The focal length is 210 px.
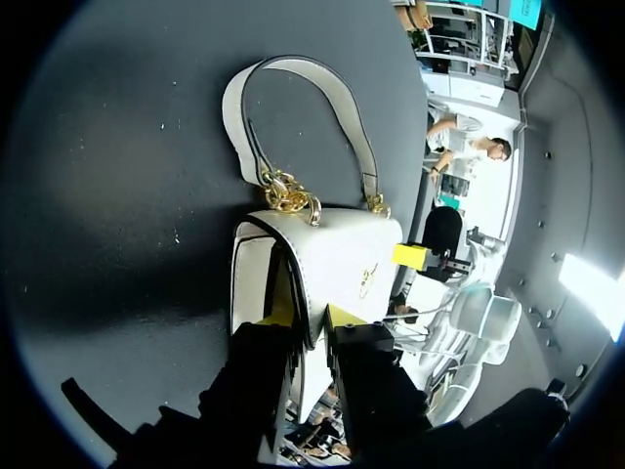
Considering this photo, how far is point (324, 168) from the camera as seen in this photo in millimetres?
154

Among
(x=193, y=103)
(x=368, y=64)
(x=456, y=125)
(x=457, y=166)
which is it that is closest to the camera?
(x=193, y=103)

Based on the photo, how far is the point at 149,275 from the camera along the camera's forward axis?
69mm

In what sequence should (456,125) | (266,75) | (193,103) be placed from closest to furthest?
(193,103), (266,75), (456,125)

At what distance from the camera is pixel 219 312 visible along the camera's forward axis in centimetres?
10.8

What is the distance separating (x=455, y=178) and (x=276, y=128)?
15.690ft

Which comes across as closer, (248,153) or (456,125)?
(248,153)

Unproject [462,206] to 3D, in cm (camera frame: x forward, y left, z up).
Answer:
(357.1, -322.9, 55.6)

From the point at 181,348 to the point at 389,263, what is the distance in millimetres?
208

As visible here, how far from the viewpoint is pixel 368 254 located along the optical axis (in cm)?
15.5

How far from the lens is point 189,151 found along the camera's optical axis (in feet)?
0.24

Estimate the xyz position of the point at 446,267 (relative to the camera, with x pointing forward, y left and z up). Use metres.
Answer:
(0.234, -0.181, -0.047)

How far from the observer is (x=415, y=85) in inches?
14.05

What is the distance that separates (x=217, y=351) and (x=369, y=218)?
15.7 centimetres

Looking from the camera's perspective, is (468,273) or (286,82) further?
(468,273)

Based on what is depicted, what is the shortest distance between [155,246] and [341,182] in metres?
0.15

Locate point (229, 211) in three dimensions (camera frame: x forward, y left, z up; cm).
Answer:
(9.9, 4.2, 1.1)

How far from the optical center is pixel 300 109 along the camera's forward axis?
0.12 m

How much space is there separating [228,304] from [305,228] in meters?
0.07

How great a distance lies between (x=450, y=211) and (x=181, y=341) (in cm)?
35.5

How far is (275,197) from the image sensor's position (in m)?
0.10

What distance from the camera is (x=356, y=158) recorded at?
195 mm

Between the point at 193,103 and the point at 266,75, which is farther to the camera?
the point at 266,75
